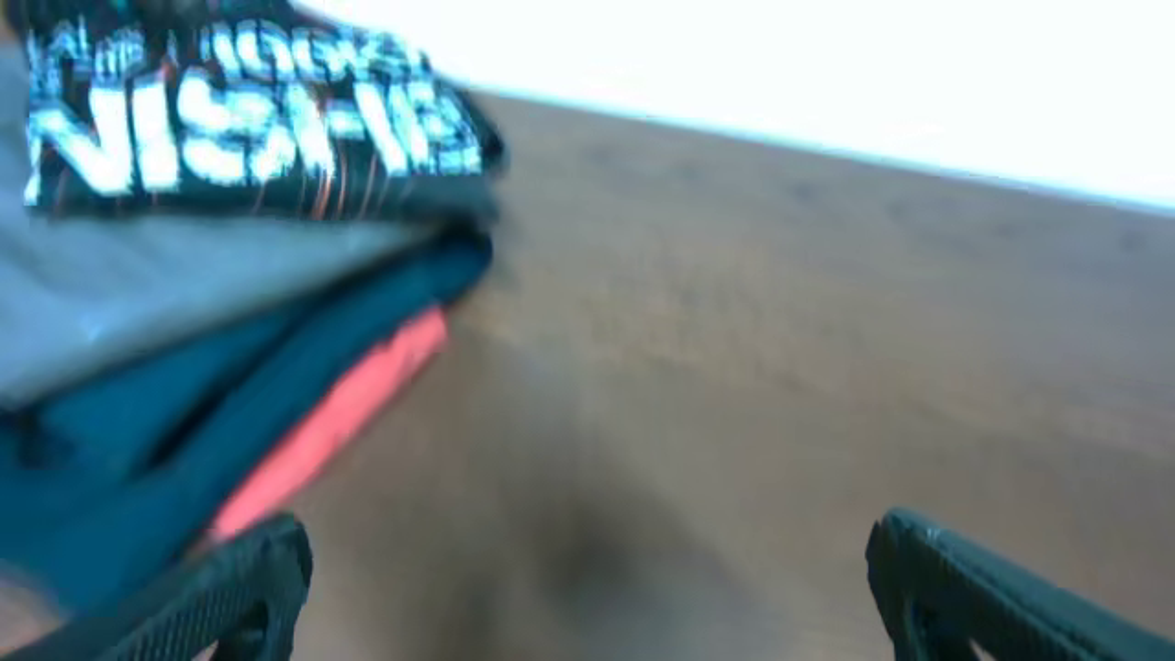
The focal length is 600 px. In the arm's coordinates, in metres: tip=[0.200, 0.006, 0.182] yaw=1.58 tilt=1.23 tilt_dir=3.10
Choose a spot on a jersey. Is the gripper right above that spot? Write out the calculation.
Jersey: at (239, 120)
Going straight down, the gripper lands: below the image
Error right in the image ≈ -0.144 m
Error up in the image ≈ 0.196 m
Image right, in the arm's axes = (cos(yaw), sin(yaw)) = (cos(1.58), sin(1.58)) = (-0.009, 1.000)
Image up, in the arm's axes = (-sin(yaw), cos(yaw)) = (-1.000, -0.009)
Move = error right * image right + error up * image up = -0.144 * (-0.009, 1.000) + 0.196 * (-1.000, -0.009) = (-0.195, -0.146) m
Goal = tip + move = (0.200, 0.006) + (-0.195, -0.146) = (0.005, -0.140) m
Distance to move = sqrt((-0.195)^2 + (-0.146)^2) = 0.244 m
Lined up (within 0.02 m)? 0.244 >= 0.02, so no
